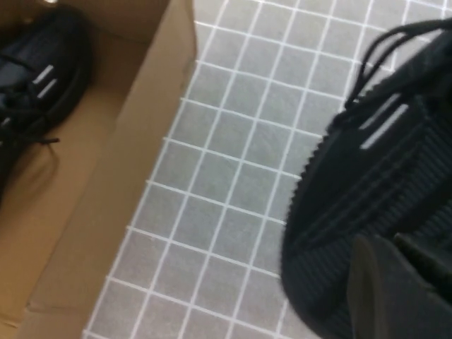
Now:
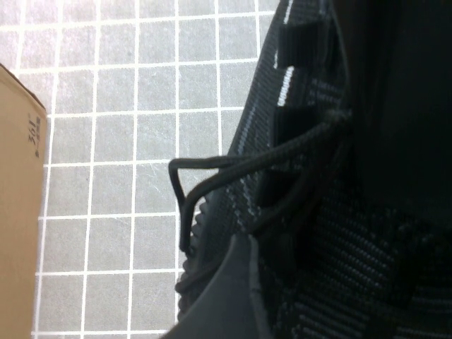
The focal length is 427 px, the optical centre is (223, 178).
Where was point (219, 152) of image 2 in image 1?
hidden
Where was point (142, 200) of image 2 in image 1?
[253, 152]
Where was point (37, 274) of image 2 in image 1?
[148, 181]
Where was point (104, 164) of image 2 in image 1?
[231, 113]
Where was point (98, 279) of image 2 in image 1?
[197, 202]
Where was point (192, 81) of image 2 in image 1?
[326, 70]
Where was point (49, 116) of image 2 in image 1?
[197, 60]
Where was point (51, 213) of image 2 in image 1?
[174, 137]
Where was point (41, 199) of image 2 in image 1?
[170, 123]
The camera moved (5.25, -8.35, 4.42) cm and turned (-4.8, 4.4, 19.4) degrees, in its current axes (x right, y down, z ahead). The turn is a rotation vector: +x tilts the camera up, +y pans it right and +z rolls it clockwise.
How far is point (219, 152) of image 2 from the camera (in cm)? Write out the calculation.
Same point in image 1: hidden, so can't triangulate
Estimated depth ~ 38.1 cm
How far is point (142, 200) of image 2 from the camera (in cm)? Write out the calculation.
Same point in image 1: (253, 152)
Lens distortion: small
Without the rotation = (253, 152) rotated by (4.8, -4.4, -19.4) degrees = (204, 113)
Disparity in y = 113 - 200 = -87 px
Pixels from centre = 113 - 178 = -65 px
Depth = (focal length * move down - pixels from centre * move ahead) / disparity = (427 * (-8.35) - (-65) * 4.42) / (-87) = (-3565.45 - (-287.3)) / (-87) = -3278.15 / (-87) = 37.7 cm
